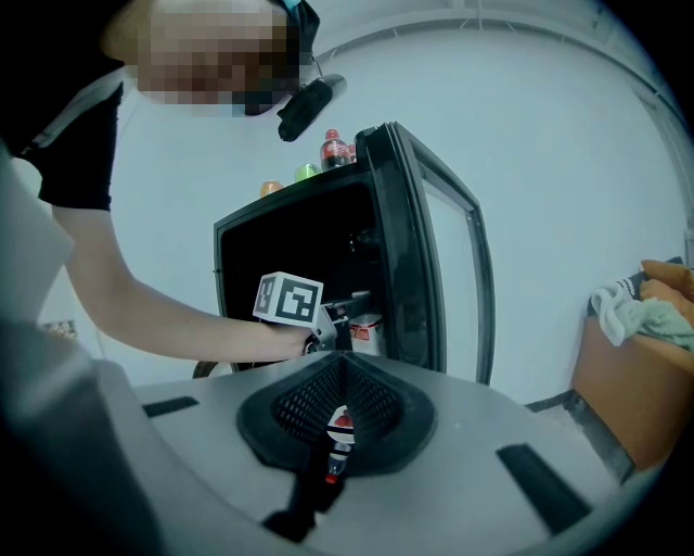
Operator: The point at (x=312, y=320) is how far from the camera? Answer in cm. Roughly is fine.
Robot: 22 cm.
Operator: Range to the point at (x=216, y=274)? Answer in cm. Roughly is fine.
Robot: 30 cm.
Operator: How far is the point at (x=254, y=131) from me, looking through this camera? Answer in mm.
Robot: 1027 mm.
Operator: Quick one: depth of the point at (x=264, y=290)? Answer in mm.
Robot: 213 mm.
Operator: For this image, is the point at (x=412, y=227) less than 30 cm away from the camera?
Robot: Yep.
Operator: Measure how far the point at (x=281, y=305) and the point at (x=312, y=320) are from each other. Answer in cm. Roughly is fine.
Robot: 5 cm.
